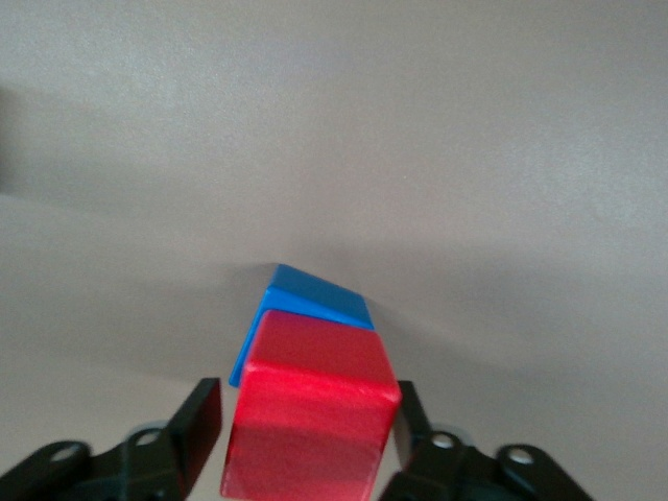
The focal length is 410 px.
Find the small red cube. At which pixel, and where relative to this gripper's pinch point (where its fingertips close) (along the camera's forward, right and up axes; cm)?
(310,416), offset (-3.7, 0.3, 0.8)

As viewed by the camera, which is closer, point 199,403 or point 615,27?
point 199,403

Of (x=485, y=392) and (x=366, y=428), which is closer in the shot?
(x=366, y=428)

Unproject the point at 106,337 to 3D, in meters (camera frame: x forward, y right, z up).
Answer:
(0.224, -0.128, -0.048)

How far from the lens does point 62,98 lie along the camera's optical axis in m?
0.200

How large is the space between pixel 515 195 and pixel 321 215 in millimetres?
103

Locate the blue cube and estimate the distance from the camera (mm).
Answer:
[312,304], 177 mm

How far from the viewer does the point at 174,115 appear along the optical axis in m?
0.203

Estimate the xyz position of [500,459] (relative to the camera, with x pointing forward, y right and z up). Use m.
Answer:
(0.103, 0.042, -0.053)

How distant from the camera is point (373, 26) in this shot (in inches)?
7.76

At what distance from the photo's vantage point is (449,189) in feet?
0.698

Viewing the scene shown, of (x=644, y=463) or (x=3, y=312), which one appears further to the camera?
(x=644, y=463)

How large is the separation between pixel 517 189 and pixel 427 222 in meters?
0.051

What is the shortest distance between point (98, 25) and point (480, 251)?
8.82 inches

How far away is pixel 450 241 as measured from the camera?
218 mm

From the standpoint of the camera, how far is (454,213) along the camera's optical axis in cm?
21.5

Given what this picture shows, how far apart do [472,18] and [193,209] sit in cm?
17.0

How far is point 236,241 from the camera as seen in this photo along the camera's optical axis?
215mm

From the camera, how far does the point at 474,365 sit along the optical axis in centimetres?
23.2
